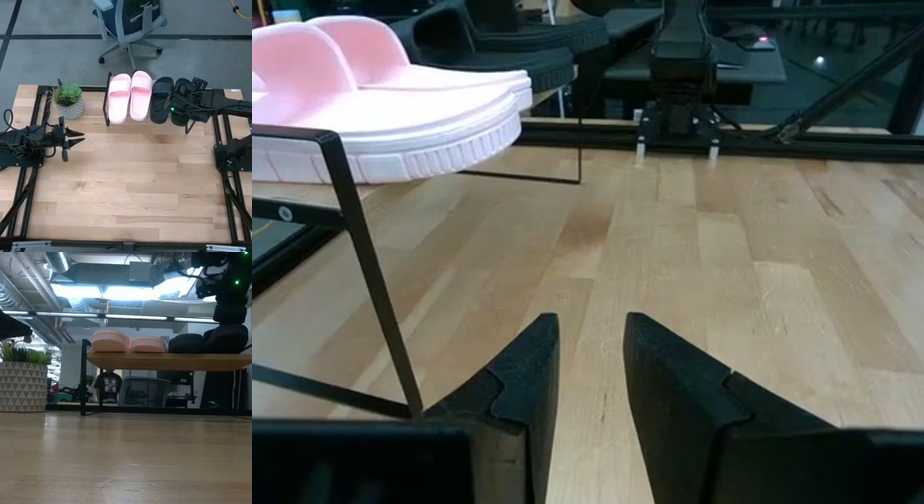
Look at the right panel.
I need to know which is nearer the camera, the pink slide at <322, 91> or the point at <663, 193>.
pink slide at <322, 91>

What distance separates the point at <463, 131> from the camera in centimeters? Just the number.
20.8

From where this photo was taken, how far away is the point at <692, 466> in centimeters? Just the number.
6.7

